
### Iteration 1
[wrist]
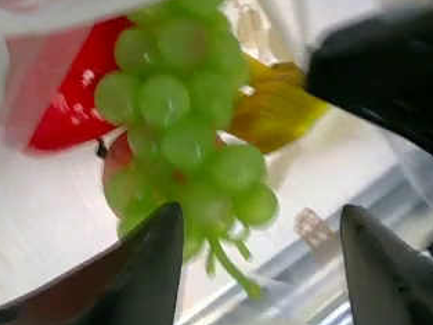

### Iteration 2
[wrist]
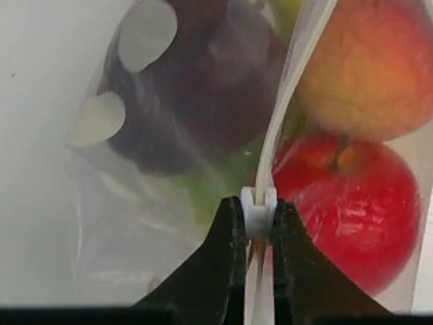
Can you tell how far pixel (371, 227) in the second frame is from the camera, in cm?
20.7 centimetres
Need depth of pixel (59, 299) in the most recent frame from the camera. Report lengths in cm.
36.2 centimetres
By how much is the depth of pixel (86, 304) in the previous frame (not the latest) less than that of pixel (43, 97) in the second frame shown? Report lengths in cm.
29.3 centimetres
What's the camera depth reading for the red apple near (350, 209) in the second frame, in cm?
20.6 centimetres
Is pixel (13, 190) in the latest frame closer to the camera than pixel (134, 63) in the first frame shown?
No
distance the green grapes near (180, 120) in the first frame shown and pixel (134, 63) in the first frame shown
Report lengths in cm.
2.5 centimetres
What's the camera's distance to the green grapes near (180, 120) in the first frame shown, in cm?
17.3 centimetres
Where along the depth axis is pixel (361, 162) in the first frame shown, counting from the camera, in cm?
46.4 centimetres
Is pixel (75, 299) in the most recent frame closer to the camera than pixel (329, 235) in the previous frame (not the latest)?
Yes
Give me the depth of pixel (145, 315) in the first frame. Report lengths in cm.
10.1 centimetres
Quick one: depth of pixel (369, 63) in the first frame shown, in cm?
11.2 centimetres
